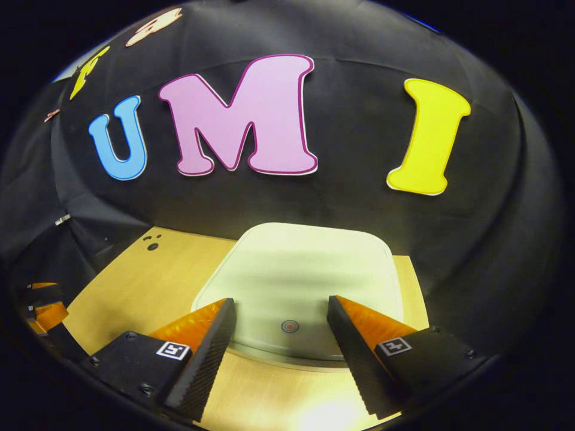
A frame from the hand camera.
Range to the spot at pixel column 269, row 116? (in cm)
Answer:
31.9 centimeters
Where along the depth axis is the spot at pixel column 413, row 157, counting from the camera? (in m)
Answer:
0.308 meters
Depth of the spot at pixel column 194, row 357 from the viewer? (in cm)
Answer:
5.8 centimeters
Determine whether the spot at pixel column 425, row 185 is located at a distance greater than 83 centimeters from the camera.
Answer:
no
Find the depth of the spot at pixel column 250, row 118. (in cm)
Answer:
32.7 centimeters
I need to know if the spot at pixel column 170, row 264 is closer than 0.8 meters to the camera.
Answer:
yes
